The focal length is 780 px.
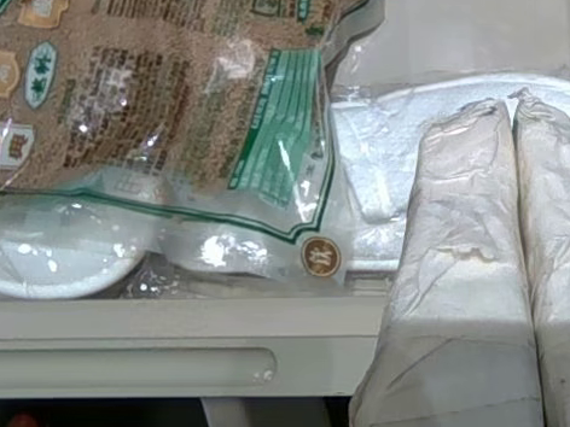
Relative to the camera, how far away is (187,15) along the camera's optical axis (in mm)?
443

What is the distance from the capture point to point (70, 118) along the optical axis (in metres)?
0.439

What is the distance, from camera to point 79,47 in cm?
44.7

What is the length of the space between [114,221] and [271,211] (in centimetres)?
8.1

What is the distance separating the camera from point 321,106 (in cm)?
41.7

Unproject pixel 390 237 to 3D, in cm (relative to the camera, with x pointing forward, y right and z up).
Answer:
(41.2, 5.8, -1.3)

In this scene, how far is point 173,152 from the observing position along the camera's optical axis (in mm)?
423

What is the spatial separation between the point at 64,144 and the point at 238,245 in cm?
11.0

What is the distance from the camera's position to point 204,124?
0.428 m

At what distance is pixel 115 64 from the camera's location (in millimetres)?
441

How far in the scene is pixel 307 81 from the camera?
41.9cm

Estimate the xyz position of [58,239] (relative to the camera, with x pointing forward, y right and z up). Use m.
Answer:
(0.432, -0.112, -0.013)

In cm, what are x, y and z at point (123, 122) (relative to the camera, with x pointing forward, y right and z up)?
(43.3, -8.2, 4.8)

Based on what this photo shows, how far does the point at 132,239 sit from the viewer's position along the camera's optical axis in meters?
0.419
